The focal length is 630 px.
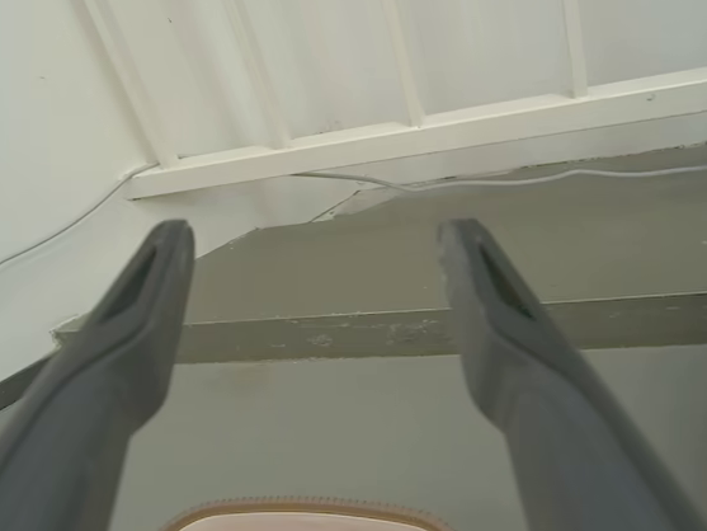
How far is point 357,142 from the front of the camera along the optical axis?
0.81m

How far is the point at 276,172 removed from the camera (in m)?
0.85

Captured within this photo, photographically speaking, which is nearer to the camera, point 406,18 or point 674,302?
point 674,302

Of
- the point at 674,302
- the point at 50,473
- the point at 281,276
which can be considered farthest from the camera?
the point at 281,276

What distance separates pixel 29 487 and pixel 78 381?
0.01 metres

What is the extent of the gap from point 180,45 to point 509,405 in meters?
0.92

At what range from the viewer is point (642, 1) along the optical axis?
0.85m

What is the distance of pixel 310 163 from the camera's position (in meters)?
0.84

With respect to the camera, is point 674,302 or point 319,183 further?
point 319,183

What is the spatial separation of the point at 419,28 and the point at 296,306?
0.47 meters

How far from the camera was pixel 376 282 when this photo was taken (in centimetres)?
84.5

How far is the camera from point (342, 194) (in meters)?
1.10

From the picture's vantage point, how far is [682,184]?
839 mm

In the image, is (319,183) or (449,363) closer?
(449,363)

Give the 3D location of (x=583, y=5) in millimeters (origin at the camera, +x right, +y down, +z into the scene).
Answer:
(330, -369, 871)

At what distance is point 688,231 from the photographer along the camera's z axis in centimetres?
76.1

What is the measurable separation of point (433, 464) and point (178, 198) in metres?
0.56

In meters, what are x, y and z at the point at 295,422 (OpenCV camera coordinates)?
(-0.069, 0.187, 0.776)

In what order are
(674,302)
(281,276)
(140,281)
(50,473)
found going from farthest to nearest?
1. (281,276)
2. (674,302)
3. (140,281)
4. (50,473)

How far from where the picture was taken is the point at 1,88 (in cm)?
78.3

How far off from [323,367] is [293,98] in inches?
18.54

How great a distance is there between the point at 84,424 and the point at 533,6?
3.128 ft

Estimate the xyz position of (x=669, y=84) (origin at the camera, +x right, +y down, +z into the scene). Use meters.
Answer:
(0.350, -0.200, 0.693)
